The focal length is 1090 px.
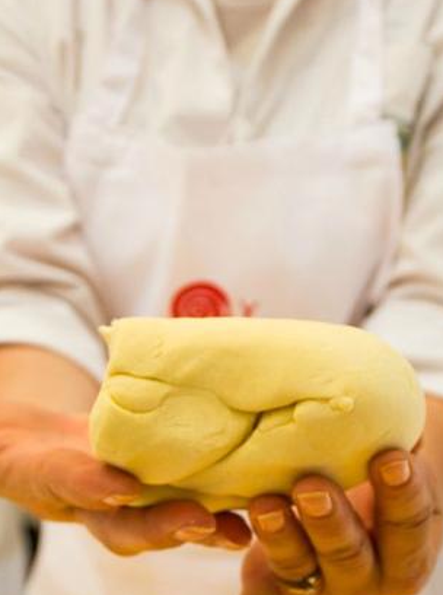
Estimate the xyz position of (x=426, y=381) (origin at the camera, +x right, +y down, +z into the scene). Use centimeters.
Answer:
(17, 7, 90)

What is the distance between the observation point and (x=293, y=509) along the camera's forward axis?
2.14ft

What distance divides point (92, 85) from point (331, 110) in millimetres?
232

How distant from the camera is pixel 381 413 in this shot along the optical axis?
0.60m

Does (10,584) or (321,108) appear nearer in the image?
(321,108)

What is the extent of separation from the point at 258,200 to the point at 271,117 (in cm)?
8

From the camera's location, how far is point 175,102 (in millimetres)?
1048

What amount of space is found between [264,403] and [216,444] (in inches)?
1.5

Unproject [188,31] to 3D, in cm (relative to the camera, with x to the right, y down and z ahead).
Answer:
(-3, -26, 108)

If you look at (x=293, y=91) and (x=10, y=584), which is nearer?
(x=293, y=91)

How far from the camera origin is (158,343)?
0.61 meters

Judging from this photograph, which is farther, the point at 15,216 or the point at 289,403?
the point at 15,216

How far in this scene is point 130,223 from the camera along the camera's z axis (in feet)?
3.43

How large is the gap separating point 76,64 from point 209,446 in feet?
1.85

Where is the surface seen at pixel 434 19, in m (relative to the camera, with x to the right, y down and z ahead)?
(0.20, -0.26, 1.04)

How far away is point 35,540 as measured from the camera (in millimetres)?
2724

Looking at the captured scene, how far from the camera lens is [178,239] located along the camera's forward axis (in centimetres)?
103

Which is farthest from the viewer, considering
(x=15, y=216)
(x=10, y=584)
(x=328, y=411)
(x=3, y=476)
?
(x=10, y=584)

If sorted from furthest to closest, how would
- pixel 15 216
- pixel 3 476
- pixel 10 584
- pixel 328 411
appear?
1. pixel 10 584
2. pixel 15 216
3. pixel 3 476
4. pixel 328 411

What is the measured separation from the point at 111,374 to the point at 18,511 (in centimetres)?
146

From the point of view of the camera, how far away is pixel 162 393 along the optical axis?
61cm

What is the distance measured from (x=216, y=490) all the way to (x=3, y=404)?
19 centimetres

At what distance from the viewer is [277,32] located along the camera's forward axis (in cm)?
105
